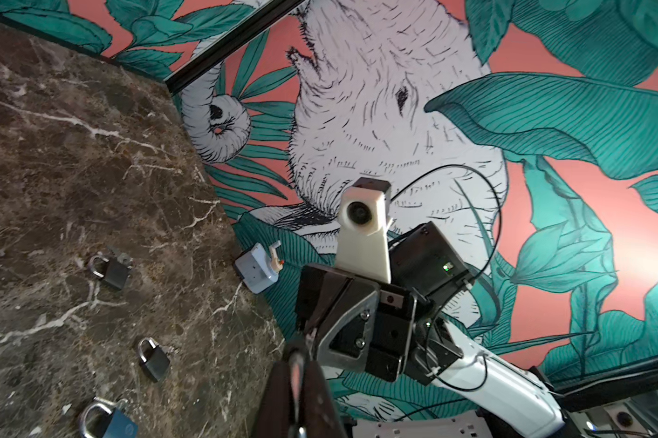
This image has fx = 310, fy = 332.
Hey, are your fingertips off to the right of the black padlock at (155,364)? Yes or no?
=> Yes
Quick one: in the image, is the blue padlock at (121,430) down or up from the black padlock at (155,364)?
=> Down
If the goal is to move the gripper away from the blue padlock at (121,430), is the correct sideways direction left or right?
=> Right
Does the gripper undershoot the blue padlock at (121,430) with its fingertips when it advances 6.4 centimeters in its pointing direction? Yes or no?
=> Yes
